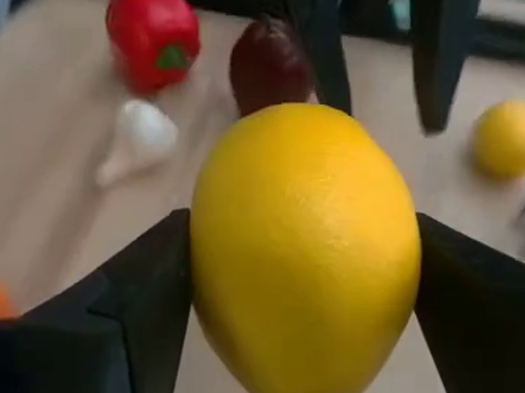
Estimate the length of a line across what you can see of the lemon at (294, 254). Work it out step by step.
True size ≈ 4.6 cm
Endpoints: (191, 254), (419, 254)
Apparent size = 419 - 191 = 228 px
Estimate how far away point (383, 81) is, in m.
0.442
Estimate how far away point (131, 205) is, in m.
0.305
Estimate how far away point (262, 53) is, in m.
0.326
